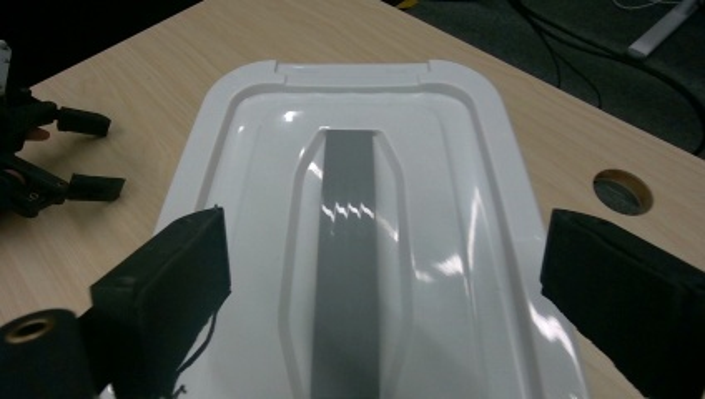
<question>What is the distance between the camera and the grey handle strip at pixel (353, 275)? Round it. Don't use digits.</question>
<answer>twenty-seven centimetres</answer>
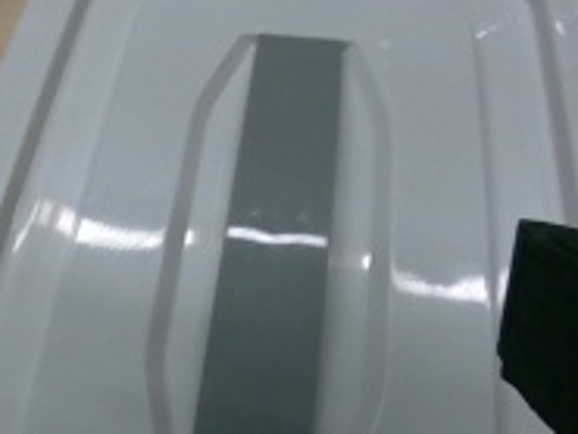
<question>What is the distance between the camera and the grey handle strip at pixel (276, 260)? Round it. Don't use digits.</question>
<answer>sixteen centimetres</answer>
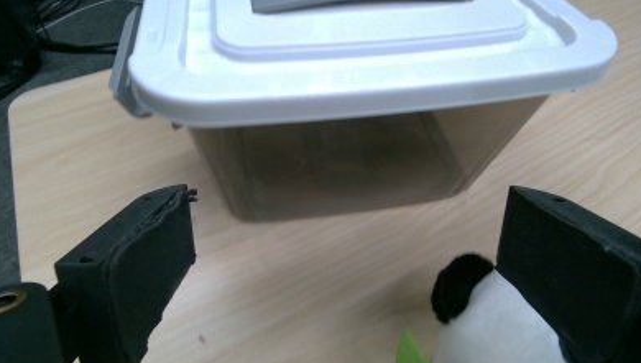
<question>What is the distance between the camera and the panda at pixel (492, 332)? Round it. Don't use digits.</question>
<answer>fifteen centimetres</answer>
